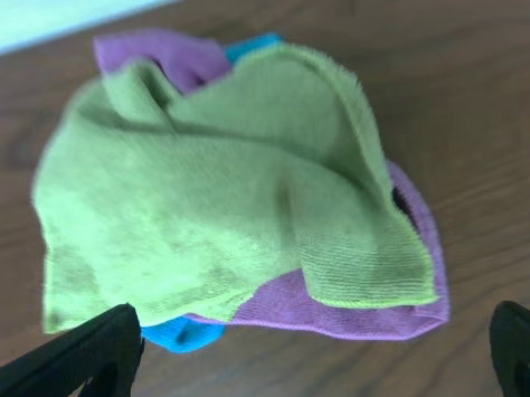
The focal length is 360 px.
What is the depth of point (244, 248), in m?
0.200
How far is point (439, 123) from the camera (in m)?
0.268
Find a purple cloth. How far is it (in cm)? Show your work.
Position in the image: (190, 57)
Opposite edges: (94, 44), (225, 73)
Size in the image = √((225 − 94)² + (73 − 44)²) = 134 px
True size ≈ 6.8 cm
Distance = focal length × true size ÷ size in the image = 360 × 6.8 ÷ 134 = 18.3 cm
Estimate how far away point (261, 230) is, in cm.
19.6
